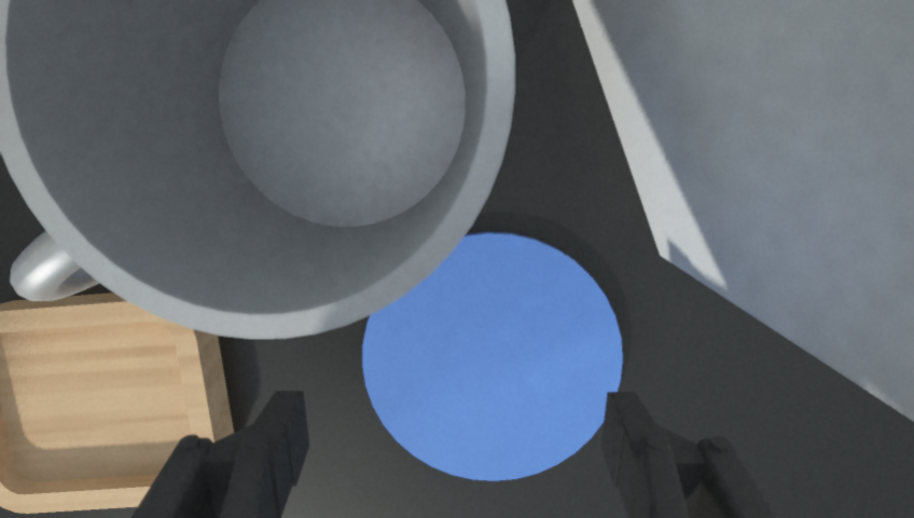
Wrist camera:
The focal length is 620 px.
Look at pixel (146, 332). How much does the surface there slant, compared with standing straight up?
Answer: 90°.
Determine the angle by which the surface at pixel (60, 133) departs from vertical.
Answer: 1°.
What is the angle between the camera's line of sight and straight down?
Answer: 11°.
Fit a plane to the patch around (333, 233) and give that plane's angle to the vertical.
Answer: 6°.
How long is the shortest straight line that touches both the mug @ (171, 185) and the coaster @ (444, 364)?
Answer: 1.0 centimeters.
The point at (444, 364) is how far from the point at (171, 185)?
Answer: 10.0 centimeters.
